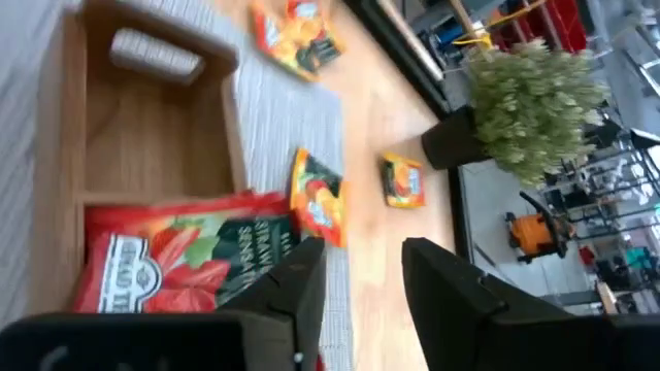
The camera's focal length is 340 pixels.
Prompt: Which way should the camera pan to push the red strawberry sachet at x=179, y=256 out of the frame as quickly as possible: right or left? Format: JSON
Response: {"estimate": "right"}

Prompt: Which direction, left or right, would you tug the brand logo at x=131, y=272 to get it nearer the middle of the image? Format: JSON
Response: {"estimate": "right"}

